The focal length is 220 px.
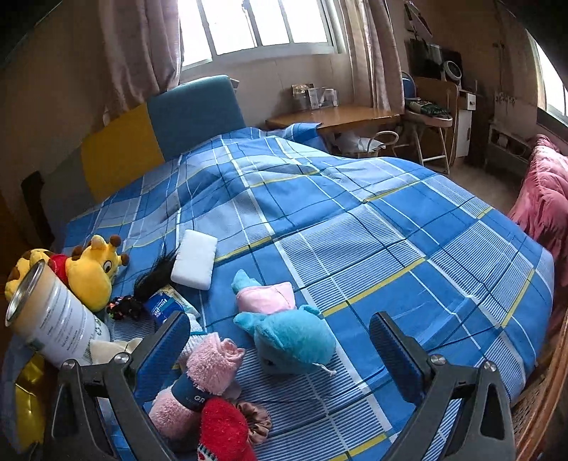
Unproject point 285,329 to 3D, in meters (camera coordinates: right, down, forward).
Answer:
(0.005, 0.062, 0.158)

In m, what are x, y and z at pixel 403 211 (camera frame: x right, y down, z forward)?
(0.212, -0.062, 0.326)

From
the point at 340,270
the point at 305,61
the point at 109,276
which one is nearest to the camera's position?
the point at 340,270

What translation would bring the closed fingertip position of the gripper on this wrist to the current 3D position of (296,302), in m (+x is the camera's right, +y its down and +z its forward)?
(0.020, 0.029, 0.124)

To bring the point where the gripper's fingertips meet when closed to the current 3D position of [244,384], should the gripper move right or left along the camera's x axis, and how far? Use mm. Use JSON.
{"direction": "left", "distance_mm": 36}

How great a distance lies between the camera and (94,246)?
285 mm

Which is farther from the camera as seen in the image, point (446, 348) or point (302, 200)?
point (302, 200)

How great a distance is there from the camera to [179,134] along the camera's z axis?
0.725 meters

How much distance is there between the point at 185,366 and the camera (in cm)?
18.6

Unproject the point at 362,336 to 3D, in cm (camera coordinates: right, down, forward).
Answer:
(8.7, 9.3, 20.1)

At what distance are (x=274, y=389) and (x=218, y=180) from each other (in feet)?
1.432

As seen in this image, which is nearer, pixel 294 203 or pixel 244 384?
pixel 244 384

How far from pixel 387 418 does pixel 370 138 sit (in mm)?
1030

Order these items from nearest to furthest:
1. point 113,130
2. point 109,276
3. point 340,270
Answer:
point 340,270 → point 109,276 → point 113,130

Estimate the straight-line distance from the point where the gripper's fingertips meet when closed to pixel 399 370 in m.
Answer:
0.078

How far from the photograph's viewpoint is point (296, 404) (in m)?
0.164

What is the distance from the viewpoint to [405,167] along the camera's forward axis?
43.3cm

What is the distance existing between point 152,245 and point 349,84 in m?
1.471

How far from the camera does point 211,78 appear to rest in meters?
0.703

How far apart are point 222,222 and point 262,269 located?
0.508ft

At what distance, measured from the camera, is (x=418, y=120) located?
1010 millimetres

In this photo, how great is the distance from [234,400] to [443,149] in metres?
1.952

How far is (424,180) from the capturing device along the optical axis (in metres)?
0.382

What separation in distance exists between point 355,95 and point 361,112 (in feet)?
1.179

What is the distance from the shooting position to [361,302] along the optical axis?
0.764 ft

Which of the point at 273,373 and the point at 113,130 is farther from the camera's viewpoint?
the point at 113,130

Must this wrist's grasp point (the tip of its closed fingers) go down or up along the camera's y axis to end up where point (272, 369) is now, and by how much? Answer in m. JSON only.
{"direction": "down", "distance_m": 0.073}
